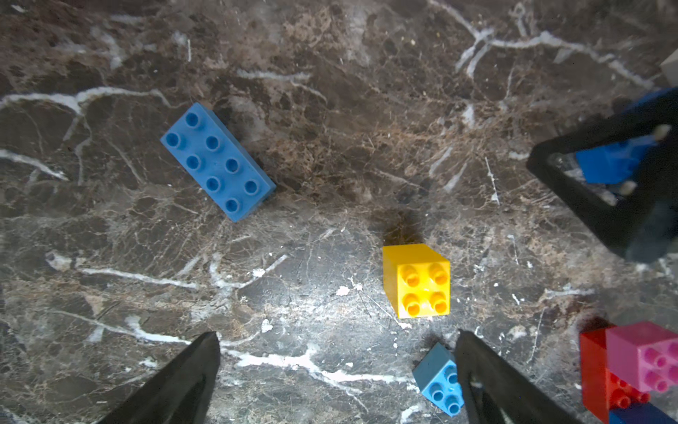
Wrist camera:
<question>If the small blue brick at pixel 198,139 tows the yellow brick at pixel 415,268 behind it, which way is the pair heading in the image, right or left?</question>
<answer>left</answer>
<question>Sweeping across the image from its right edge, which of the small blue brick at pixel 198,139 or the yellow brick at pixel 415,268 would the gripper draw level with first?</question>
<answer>the yellow brick</answer>
